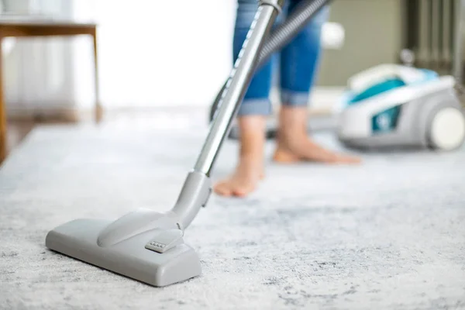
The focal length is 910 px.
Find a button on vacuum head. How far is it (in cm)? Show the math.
Pixel: (165, 240)
Opposite edges: (146, 248), (182, 233)
Apparent size = sqrt((182 - 146)^2 + (248 - 233)^2) = 39 px
True size: about 7.0 cm
Depth = focal length * true size / apparent size = 910 * 7.0 / 39 = 163.3 cm
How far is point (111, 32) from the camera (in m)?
3.961
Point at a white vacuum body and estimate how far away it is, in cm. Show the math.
Pixel: (401, 111)
Opposite edges: (342, 109), (464, 114)
Apparent size = sqrt((464 - 342)^2 + (114 - 109)^2) = 122 px
True size: about 36.5 cm
Depth = focal length * true size / apparent size = 910 * 36.5 / 122 = 272.3 cm
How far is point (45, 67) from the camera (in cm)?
388.4
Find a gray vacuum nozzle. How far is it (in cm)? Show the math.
Pixel: (129, 250)
Opposite edges: (48, 233), (200, 264)
Apparent size = sqrt((200 - 48)^2 + (264 - 233)^2) = 155 px
True size: about 27.5 cm
Depth = focal length * true size / apparent size = 910 * 27.5 / 155 = 161.5 cm
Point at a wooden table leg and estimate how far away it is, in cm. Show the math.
Pixel: (97, 86)
Opposite edges: (94, 29), (98, 121)
Apparent size = sqrt((98 - 94)^2 + (121 - 29)^2) = 92 px
True size: about 35.5 cm
Depth = focal length * true size / apparent size = 910 * 35.5 / 92 = 351.1 cm
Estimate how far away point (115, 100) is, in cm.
404.8
